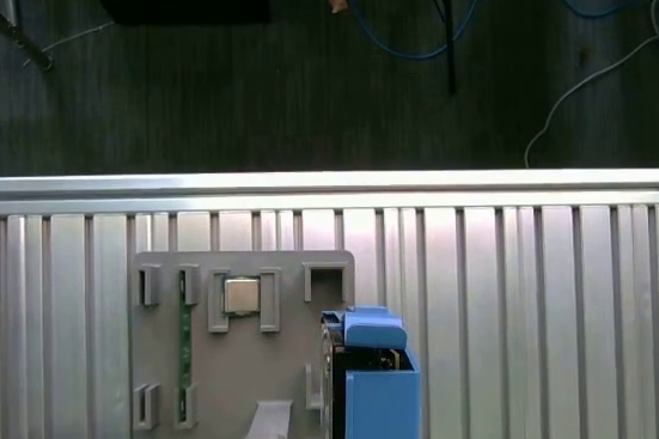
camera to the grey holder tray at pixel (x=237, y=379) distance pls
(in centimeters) 44.1 centimeters
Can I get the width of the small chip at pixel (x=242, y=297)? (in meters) 0.031 meters
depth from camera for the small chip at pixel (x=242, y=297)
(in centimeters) 43.3 centimeters
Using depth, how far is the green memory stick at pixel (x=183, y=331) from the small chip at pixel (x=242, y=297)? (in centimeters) 6.0 centimeters
